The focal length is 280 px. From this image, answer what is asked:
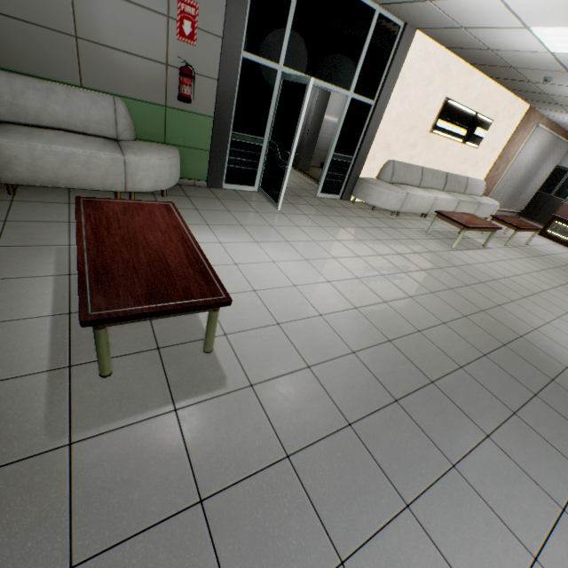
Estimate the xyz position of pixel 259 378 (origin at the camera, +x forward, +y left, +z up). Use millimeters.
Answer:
(2016, 173, -671)

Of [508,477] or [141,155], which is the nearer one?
[508,477]

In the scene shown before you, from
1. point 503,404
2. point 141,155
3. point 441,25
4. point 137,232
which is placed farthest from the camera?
point 441,25

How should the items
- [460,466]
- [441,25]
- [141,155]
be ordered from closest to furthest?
[460,466] → [141,155] → [441,25]

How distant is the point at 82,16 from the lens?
3.25 m

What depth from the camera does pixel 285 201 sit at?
5.63m

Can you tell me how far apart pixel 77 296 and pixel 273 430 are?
180 cm

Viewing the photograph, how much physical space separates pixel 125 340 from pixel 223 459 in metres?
1.06

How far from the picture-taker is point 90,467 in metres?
1.35

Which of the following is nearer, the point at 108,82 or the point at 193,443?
the point at 193,443

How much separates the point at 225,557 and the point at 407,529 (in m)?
0.94

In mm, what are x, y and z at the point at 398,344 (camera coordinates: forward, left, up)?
(2750, -1104, -589)

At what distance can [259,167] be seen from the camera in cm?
540

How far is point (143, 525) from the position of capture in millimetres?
1232

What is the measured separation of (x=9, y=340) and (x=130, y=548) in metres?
1.44

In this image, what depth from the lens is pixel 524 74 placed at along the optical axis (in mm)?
5816

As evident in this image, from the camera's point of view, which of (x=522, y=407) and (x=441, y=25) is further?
(x=441, y=25)

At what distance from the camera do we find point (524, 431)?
225 cm

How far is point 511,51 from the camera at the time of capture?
16.1 ft

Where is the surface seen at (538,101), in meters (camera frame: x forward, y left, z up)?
(7.65, -6.85, 4.91)

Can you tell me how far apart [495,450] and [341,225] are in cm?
397

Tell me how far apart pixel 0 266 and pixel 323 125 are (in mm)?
9069

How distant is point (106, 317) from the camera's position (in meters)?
1.44
